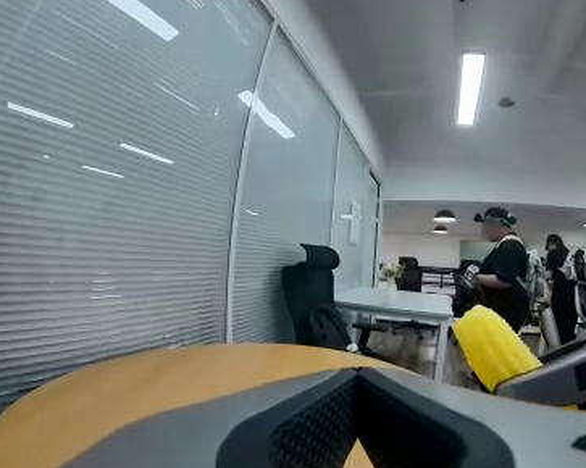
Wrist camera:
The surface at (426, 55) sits 2295 millimetres from the camera.
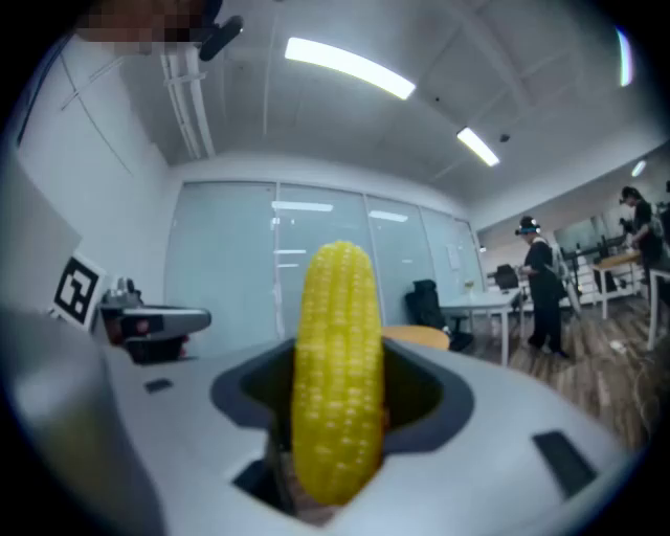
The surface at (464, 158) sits 2139 millimetres from the camera.
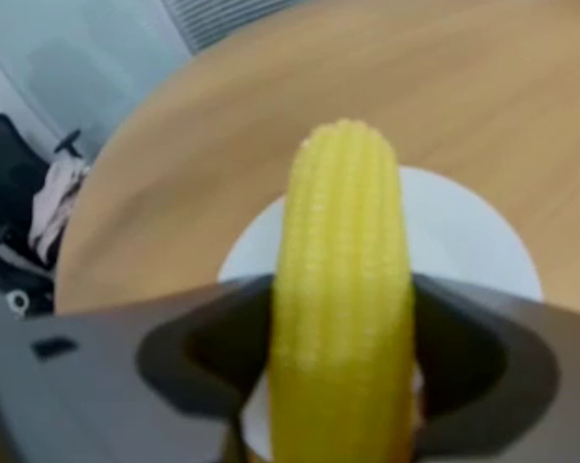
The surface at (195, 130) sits 305 millimetres from the camera.
